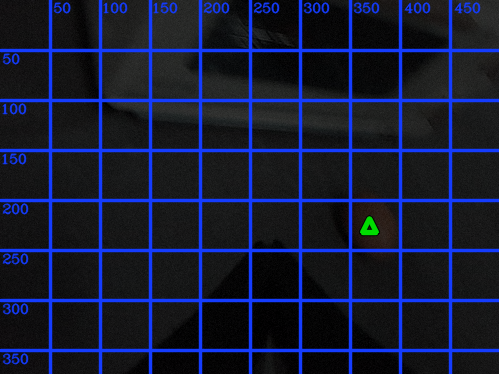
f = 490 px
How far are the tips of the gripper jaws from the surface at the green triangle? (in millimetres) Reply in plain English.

Distance from the fingertips to the surface at the green triangle: 316 mm.

